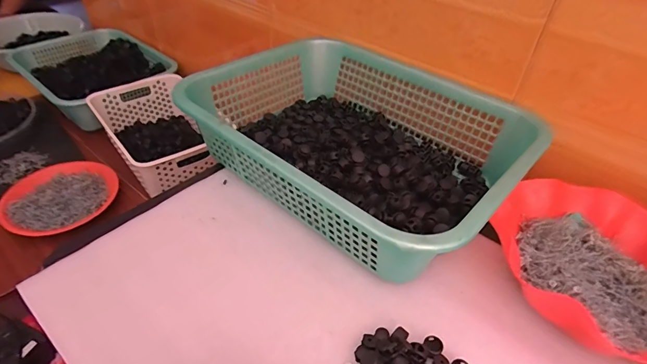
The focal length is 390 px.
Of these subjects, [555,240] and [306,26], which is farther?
[306,26]

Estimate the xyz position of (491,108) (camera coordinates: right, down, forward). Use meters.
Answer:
(0.218, -0.096, 0.501)

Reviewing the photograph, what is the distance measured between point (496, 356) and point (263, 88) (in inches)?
17.97

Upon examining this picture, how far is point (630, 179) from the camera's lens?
1.432ft

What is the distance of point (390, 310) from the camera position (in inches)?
14.20

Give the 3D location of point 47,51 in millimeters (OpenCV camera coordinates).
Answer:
(-797, -376, 1117)

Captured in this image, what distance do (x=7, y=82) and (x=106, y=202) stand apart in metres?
0.69

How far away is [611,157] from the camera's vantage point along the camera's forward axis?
0.44 m

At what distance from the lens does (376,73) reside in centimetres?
59.9

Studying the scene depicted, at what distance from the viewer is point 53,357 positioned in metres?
0.61

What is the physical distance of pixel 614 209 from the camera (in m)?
0.43

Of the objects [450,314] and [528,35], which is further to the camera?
[528,35]

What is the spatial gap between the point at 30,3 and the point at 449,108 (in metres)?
2.43

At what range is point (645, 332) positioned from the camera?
0.34 meters

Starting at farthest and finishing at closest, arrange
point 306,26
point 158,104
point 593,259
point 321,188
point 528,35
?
point 158,104 → point 306,26 → point 528,35 → point 593,259 → point 321,188

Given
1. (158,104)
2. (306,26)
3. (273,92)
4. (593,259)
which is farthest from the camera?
(158,104)

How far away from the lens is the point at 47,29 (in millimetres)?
1331

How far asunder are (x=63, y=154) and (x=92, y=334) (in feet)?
2.02

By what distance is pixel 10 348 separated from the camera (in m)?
0.60

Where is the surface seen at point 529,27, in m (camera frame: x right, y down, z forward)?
(0.236, -0.177, 0.444)

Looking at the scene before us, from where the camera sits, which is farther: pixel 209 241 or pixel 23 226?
pixel 23 226

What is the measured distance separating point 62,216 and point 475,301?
714mm

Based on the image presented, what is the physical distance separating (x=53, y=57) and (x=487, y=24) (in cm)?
119.0
